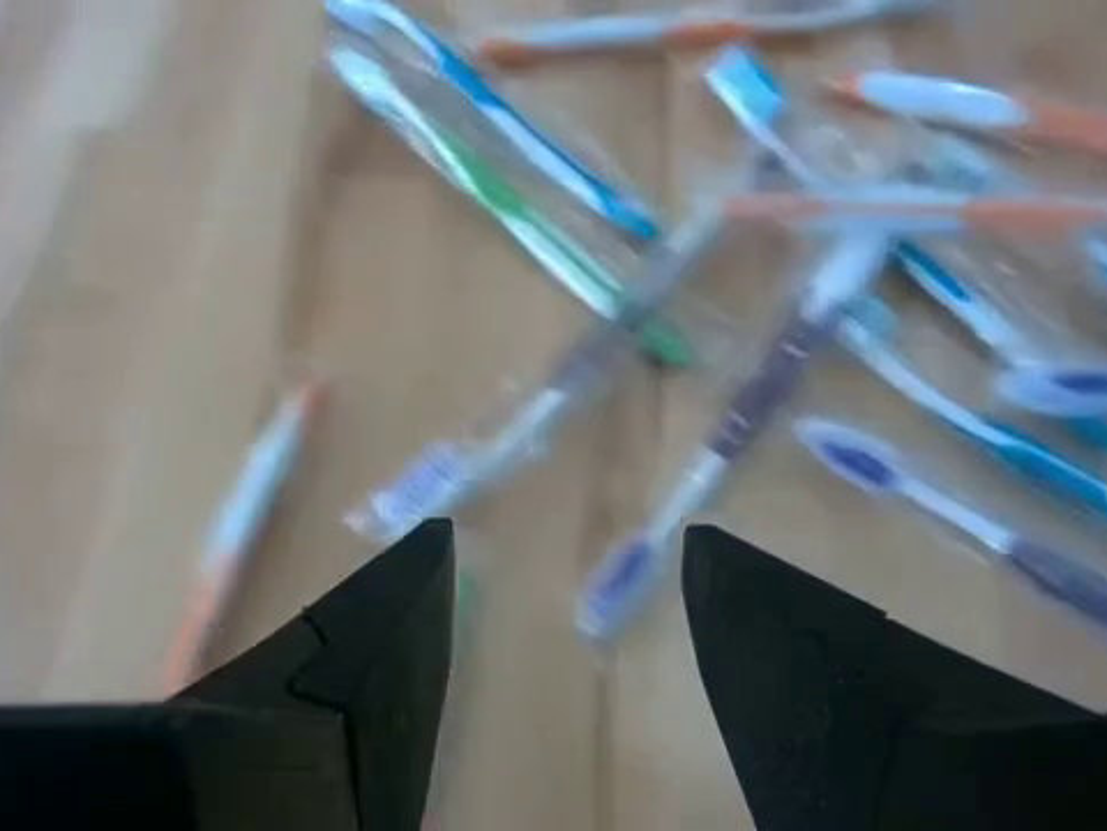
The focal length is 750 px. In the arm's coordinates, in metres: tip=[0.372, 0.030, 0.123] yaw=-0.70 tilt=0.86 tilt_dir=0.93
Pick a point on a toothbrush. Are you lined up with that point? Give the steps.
Toothbrush: at (575, 268)
Going straight down, the gripper lands at: (569, 684)
Offset right in the image ≈ 0.009 m
Offset up in the image ≈ 0.133 m
Image right, in the arm's axes = (cos(yaw), sin(yaw)) = (cos(-0.70), sin(-0.70)) = (0.765, -0.644)
Image up, in the arm's axes = (-sin(yaw), cos(yaw)) = (0.644, 0.765)
Move = offset right × image right + offset up × image up = 0.009 × (0.765, -0.644) + 0.133 × (0.644, 0.765) = (0.093, 0.096) m
Goal = tip + move = (0.372, 0.030) + (0.093, 0.096) = (0.465, 0.126) m
Length of the move = √(0.093² + 0.096²) = 0.134 m
Lined up (within 0.02 m)? 0.134 ≥ 0.02, so no
